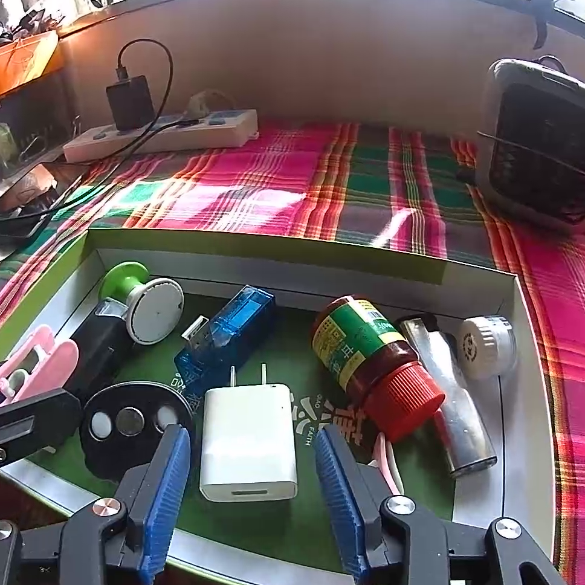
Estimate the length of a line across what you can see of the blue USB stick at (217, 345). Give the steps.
Physical size ~ 5.6 cm
Edge pixels: (178, 380), (274, 298)
Size in pixels = sqrt((274 - 178)**2 + (380 - 298)**2) = 126 px
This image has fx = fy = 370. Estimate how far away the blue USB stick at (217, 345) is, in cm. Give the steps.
Depth = focal length * physical size / size in pixels = 370 * 5.6 / 126 = 16.4 cm
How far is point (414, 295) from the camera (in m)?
0.172
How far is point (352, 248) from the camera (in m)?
0.168
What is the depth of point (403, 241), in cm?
22.6
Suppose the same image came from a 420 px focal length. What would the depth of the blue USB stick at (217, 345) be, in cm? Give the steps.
Depth = focal length * physical size / size in pixels = 420 * 5.6 / 126 = 18.7 cm
